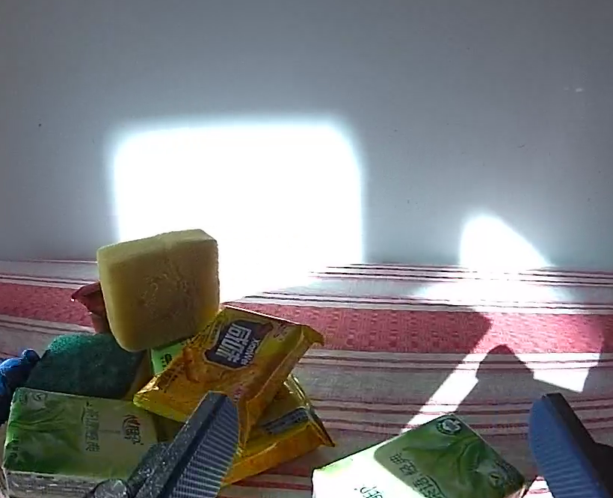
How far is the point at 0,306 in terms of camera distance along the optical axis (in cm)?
39.0

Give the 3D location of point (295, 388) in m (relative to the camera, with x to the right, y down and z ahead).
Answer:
(-0.007, 0.077, 0.248)

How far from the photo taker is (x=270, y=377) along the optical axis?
0.23m

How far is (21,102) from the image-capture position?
1.206 feet

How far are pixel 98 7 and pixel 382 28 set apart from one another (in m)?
0.24

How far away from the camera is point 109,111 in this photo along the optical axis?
370 mm

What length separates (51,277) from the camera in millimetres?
438

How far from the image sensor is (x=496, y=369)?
294mm

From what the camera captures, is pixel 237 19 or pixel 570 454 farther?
pixel 237 19

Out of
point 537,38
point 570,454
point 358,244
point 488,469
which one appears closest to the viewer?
point 570,454

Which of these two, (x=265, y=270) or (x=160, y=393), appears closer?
(x=160, y=393)

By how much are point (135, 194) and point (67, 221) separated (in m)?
0.09

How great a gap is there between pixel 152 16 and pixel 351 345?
0.31 meters

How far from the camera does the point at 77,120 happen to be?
1.226 feet

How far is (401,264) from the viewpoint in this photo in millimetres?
417

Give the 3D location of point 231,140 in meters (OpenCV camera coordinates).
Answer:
(-0.065, -0.091, 0.377)

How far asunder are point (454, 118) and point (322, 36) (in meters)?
0.13

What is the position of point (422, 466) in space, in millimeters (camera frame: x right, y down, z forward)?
(50, 99, 187)

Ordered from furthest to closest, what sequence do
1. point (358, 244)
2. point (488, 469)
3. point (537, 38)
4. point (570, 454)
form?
point (358, 244) → point (537, 38) → point (488, 469) → point (570, 454)

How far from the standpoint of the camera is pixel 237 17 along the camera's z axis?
1.095 ft

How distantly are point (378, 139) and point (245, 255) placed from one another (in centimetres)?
15.7

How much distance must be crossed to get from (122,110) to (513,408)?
0.38 meters

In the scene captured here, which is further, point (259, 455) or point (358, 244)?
point (358, 244)
